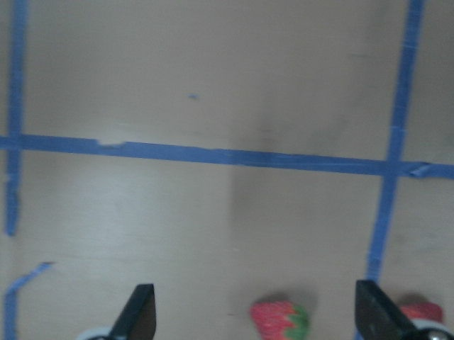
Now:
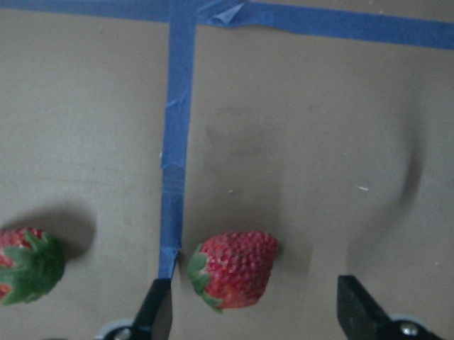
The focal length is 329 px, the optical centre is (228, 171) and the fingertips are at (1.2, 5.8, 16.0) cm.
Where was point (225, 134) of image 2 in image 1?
[411, 240]
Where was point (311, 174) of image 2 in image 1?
out of view
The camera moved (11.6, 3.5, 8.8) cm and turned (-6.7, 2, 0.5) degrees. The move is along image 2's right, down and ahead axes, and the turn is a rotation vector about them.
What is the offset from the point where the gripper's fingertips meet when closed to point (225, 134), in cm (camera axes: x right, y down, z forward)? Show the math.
Match in image 1: (411, 240)
Lens distortion: small
Without the rotation = (411, 240) rotated by (6.7, -2, -0.5) degrees = (394, 198)
Disparity in x = 394 − 225 = 169 px
Pixels from centre = 394 − 228 = 166 px
Depth = (focal length × move right − pixels from centre × move ahead) ÷ disparity = (329 × 11.6 − 166 × 8.8) ÷ 169 = (3816.4 − 1460.8) ÷ 169 = 2355.6 ÷ 169 = 13.9 cm
Right of the camera = (x − centre x) × depth ÷ focal length = (225 − 228) × 13.9 ÷ 329 = -0.1 cm
Down from the camera = (y − centre y) × depth ÷ focal length = (134 − 171) × 13.9 ÷ 329 = -1.6 cm
From the fingertips = (right, down, depth) − fingertips = (-0.1, -1.6, 13.9) − (1.2, 5.8, 16.0) = (-1.3, -7.4, -2.1) cm
Would closing now pinch that exact spot? no
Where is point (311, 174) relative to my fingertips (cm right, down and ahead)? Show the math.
Match in image 1: out of view, so can't triangulate
Depth ≈ 14.7 cm
Right of the camera = (x − centre x) × depth ÷ focal length = (311 − 228) × 14.7 ÷ 329 = 3.7 cm
Down from the camera = (y − centre y) × depth ÷ focal length = (174 − 171) × 14.7 ÷ 329 = 0.1 cm
From the fingertips = (right, down, depth) − fingertips = (3.7, 0.1, 14.7) − (1.2, 5.8, 16.0) = (2.5, -5.7, -1.3) cm
Would closing now pinch that exact spot? no
